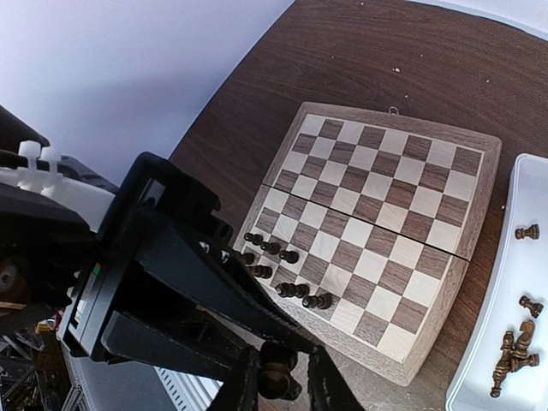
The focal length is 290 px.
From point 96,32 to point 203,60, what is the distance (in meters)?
0.25

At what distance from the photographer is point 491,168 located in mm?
254

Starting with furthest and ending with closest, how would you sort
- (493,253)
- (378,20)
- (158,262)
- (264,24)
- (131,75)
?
(264,24) → (131,75) → (378,20) → (493,253) → (158,262)

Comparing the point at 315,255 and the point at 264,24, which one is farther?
the point at 264,24

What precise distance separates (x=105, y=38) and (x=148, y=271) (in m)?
0.57

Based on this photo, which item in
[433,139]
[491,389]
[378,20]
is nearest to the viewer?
[491,389]

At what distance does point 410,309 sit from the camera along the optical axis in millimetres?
260

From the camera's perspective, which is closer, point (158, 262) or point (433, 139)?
point (158, 262)

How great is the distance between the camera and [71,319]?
0.10 m

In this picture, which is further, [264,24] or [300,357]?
[264,24]

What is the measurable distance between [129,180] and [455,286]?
0.29 m

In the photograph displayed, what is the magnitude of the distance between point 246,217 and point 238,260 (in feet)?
0.89

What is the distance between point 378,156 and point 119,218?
0.985ft

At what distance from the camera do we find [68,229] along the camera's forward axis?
6.3 centimetres

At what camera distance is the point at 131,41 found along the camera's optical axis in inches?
18.68

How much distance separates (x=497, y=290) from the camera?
208 millimetres

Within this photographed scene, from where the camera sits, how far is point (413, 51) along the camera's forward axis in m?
0.38

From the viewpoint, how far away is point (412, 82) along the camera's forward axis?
1.198 ft

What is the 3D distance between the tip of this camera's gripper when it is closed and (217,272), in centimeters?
3.8

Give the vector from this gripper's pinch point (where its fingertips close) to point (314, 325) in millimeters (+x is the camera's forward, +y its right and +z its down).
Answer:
(217, 40, 85)

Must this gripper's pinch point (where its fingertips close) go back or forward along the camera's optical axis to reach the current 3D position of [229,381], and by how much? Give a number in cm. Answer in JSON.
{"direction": "back", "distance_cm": 2.4}

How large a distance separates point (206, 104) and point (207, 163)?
0.550ft

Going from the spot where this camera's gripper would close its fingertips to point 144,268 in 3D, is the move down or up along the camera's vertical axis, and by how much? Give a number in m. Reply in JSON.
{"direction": "up", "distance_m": 0.030}

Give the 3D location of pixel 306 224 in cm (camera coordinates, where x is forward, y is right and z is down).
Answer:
(35.8, 3.5, 2.7)

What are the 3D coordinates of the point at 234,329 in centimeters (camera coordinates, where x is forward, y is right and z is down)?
(38.9, -6.3, 18.2)

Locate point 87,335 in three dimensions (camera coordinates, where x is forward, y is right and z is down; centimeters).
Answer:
(9.3, -7.8, 5.5)

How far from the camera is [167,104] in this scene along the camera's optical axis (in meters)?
0.59
